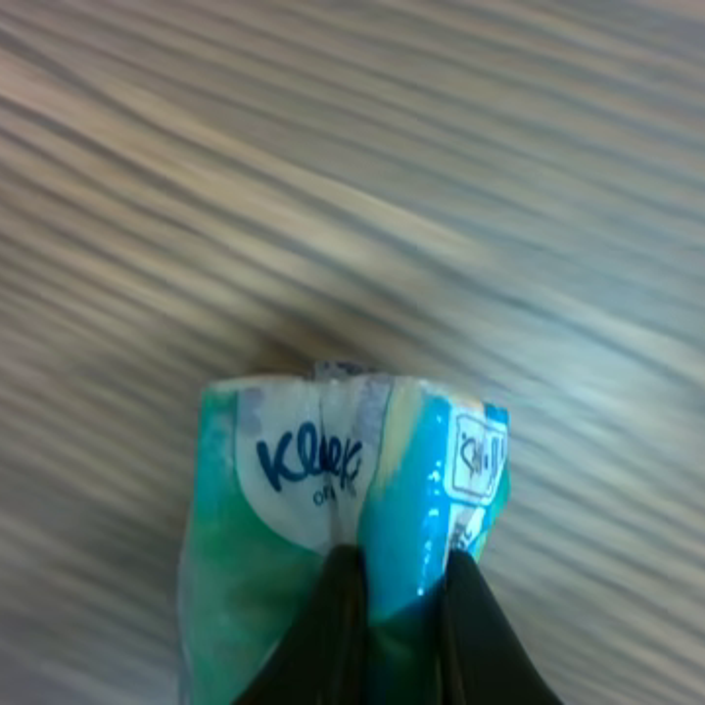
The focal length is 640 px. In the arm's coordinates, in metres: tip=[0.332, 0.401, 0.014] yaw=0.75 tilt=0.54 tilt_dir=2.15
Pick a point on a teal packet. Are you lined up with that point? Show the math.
Teal packet: pixel (353, 457)
Spot straight below the gripper: (410, 582)
Error right in the image ≈ -0.008 m
Error up in the image ≈ 0.019 m
Image right, in the arm's axes = (cos(yaw), sin(yaw)) = (cos(0.75), sin(0.75)) = (0.732, 0.682)
Image up, in the arm's axes = (-sin(yaw), cos(yaw)) = (-0.682, 0.732)
Move = error right × image right + error up × image up = -0.008 × (0.732, 0.682) + 0.019 × (-0.682, 0.732) = (-0.019, 0.008) m
New position = tip + move = (0.332, 0.401) + (-0.019, 0.008) = (0.313, 0.409) m
Length of the move = √((-0.019)² + 0.008²) = 0.021 m
Lined up (within 0.02 m)? 0.021 ≥ 0.02, so no
